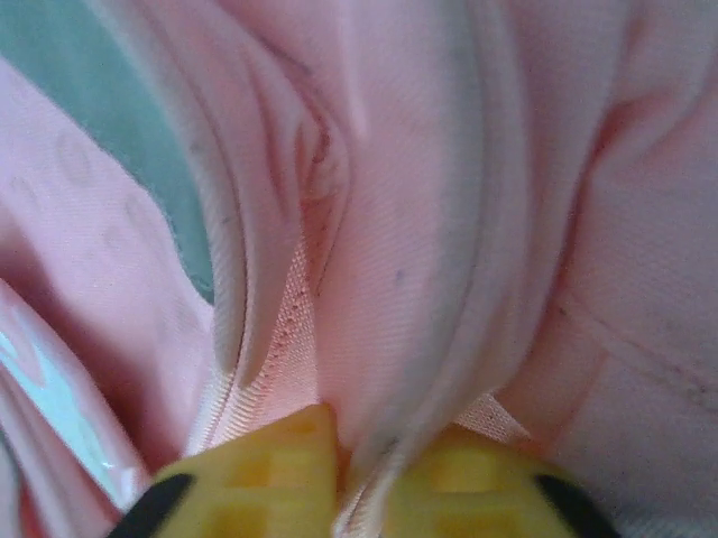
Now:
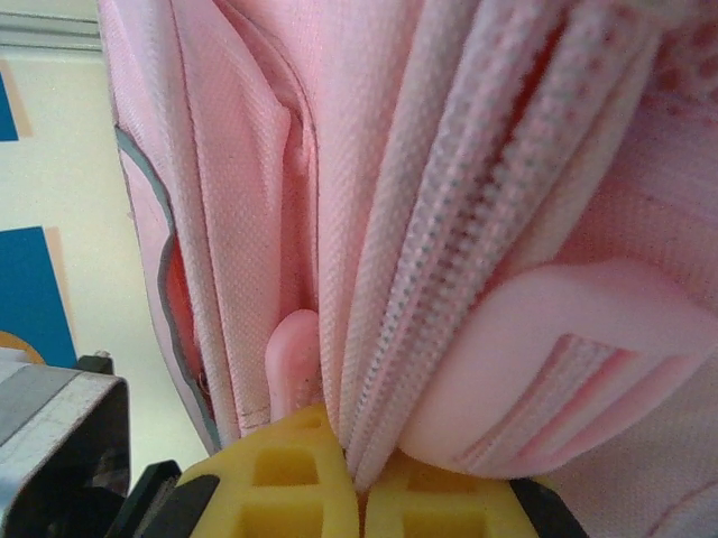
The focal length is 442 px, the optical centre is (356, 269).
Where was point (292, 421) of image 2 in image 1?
moved
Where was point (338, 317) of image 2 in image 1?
moved
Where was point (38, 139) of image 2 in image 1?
out of view
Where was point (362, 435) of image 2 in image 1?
moved
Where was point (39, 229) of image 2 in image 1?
out of view
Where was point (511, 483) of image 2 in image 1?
on the gripper
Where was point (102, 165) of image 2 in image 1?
out of view
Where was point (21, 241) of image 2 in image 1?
out of view
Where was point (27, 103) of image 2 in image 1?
out of view
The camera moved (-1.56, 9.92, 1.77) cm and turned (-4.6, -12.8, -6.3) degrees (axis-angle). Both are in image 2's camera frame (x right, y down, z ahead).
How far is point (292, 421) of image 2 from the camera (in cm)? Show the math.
In image 1: it moved, so can't triangulate
Estimated depth ≈ 7.8 cm
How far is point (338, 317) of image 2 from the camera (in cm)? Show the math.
In image 1: it moved, so can't triangulate
Estimated depth ≈ 6.6 cm
